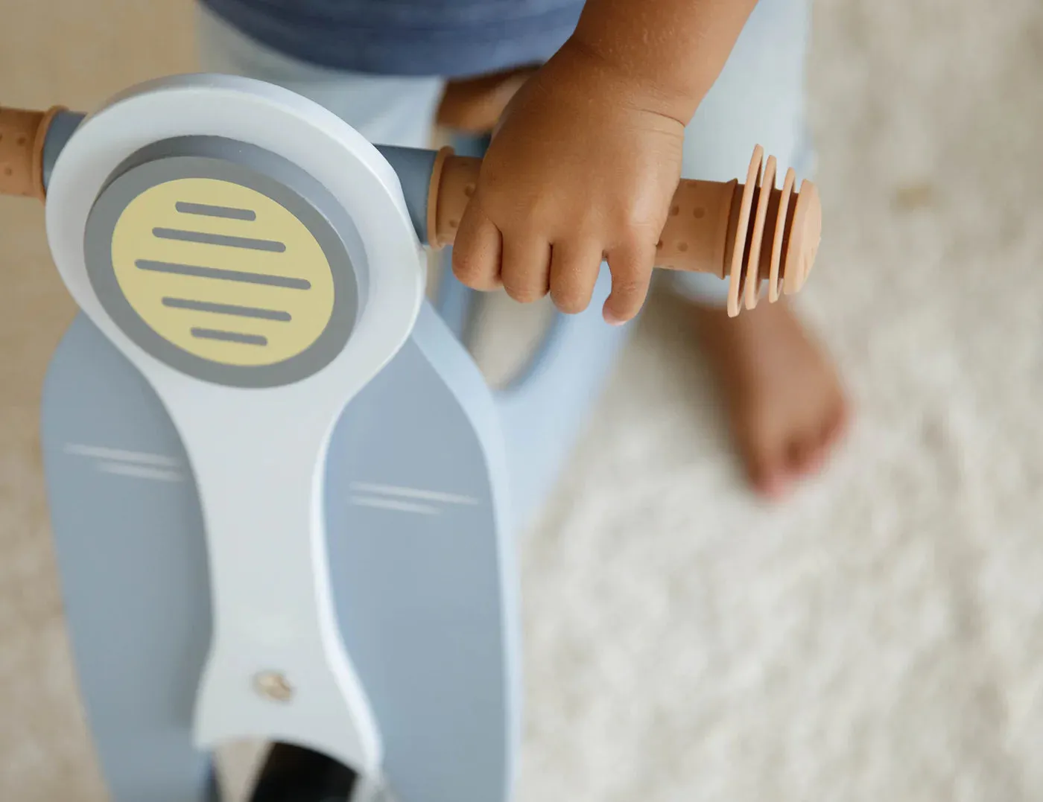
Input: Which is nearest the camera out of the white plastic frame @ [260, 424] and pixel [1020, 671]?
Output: the white plastic frame @ [260, 424]
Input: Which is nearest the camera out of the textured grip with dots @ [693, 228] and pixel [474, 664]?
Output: the textured grip with dots @ [693, 228]
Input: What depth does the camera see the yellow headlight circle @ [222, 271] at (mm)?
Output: approximately 520 mm
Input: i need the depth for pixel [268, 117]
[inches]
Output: approximately 19.2 in
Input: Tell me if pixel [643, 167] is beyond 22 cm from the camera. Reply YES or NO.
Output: YES
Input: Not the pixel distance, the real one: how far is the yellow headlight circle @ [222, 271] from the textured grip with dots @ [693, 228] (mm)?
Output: approximately 144 mm
